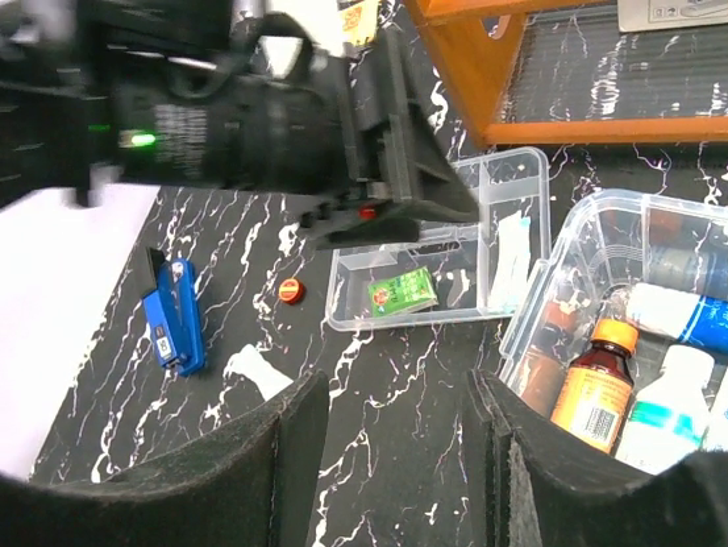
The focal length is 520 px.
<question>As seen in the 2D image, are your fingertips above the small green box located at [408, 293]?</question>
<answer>No.</answer>
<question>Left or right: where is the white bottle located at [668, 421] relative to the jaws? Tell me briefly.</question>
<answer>Easy: right.</answer>
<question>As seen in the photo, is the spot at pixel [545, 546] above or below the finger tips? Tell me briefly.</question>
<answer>In the photo, the spot at pixel [545, 546] is below the finger tips.</answer>
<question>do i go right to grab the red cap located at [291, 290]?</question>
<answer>no</answer>
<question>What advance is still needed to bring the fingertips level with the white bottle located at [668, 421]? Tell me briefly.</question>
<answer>6.8 cm along the approach axis.</answer>
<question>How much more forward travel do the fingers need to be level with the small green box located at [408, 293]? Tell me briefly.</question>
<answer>22.2 cm forward.</answer>
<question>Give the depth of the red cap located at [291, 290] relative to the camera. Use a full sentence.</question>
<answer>The camera is 52.5 cm from the red cap located at [291, 290].</answer>
